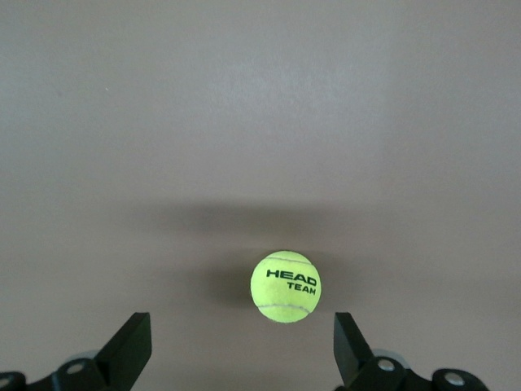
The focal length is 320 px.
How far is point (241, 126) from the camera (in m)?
0.305
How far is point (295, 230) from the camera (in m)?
0.321
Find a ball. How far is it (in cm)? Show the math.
Position in the image: (285, 286)
Edge pixels: (250, 287), (321, 287)
Size in the image = 321 − 250 = 71 px
Real size ≈ 6.5 cm
Depth = focal length × real size ÷ size in the image = 320 × 6.5 ÷ 71 = 29.3 cm
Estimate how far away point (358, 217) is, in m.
0.318
